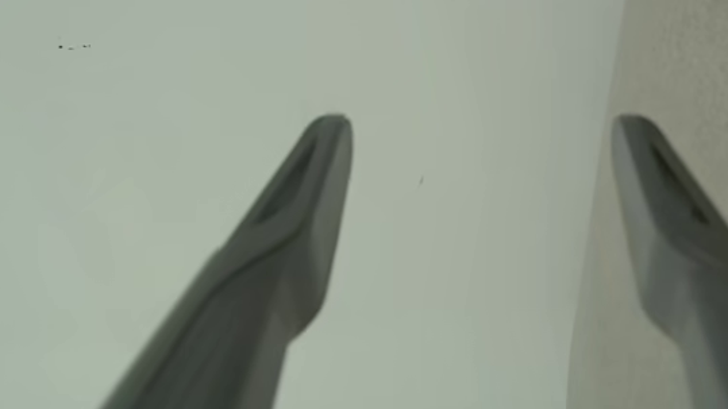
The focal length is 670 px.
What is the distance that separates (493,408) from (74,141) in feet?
2.537

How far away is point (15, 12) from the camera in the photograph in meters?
0.678

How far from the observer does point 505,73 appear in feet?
2.201

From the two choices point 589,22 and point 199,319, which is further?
point 589,22

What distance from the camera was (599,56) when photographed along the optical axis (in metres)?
0.643

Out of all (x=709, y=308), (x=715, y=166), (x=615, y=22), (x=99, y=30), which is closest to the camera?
(x=709, y=308)

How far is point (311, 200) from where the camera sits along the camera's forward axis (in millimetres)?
94

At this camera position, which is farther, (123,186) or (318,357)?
(318,357)

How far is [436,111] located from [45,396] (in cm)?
86.1

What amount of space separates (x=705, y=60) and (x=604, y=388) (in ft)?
1.015

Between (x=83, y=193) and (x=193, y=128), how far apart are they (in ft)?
0.600

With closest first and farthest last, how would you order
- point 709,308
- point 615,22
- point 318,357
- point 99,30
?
1. point 709,308
2. point 615,22
3. point 99,30
4. point 318,357

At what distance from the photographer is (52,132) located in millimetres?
788

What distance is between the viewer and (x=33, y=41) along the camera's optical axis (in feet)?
2.298

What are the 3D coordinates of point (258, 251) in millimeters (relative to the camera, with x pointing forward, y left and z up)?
(87, 13, -5)

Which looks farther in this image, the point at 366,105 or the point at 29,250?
the point at 29,250

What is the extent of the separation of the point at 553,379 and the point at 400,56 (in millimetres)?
660

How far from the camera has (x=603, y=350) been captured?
0.499 meters

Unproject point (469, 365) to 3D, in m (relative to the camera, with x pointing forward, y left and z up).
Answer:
(1.066, -0.166, -0.248)

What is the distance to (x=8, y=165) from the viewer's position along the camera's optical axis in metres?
0.829

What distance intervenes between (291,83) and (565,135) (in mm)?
308

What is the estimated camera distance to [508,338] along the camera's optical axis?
3.318 feet

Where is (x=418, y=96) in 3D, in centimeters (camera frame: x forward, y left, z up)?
(70.4, -5.7, 11.6)
